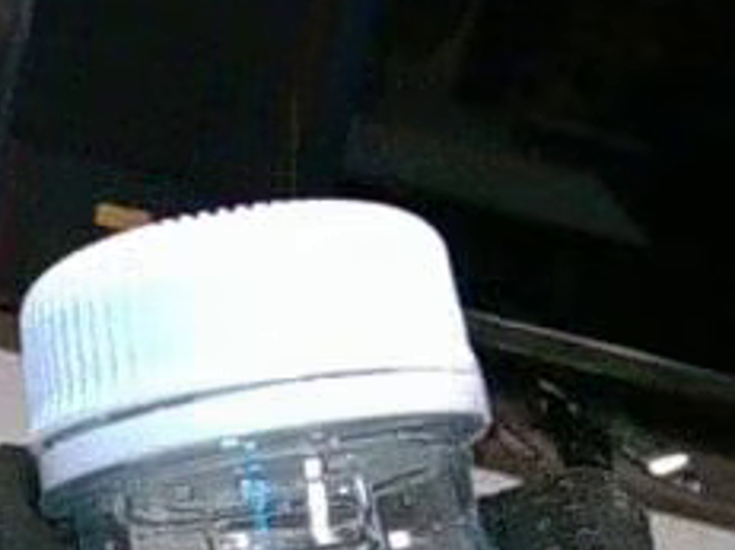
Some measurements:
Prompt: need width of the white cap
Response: 0.014 meters

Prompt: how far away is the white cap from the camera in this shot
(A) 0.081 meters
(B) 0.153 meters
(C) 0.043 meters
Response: A

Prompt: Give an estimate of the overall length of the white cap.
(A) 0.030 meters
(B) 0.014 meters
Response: A

